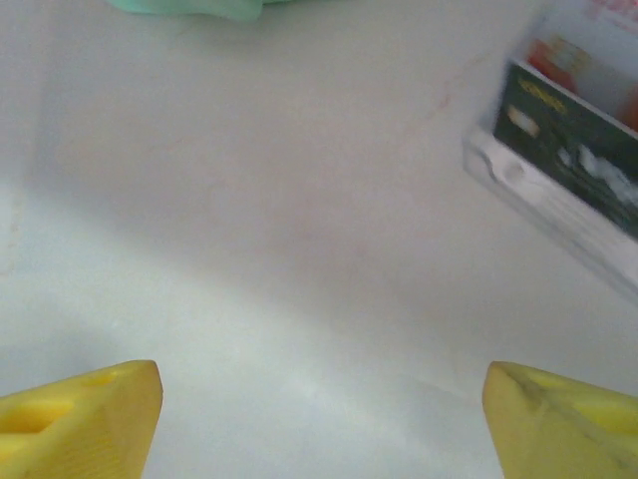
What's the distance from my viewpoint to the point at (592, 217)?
roughly 14.9 centimetres
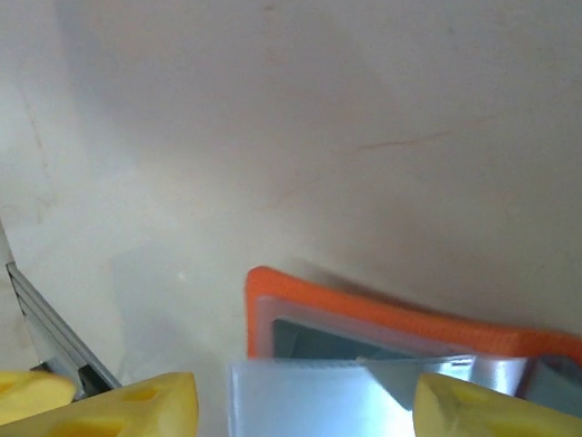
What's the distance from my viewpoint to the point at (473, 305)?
roughly 10.3 centimetres
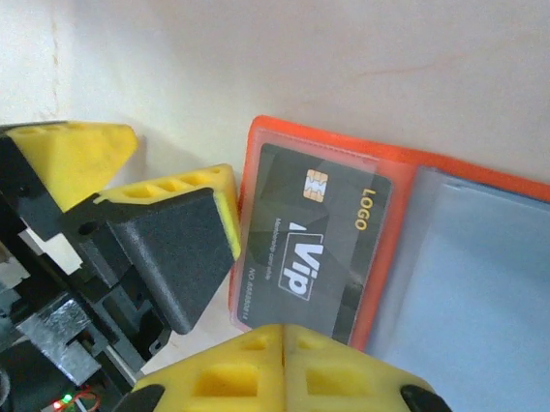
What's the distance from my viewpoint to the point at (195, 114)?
roughly 20.0 centimetres
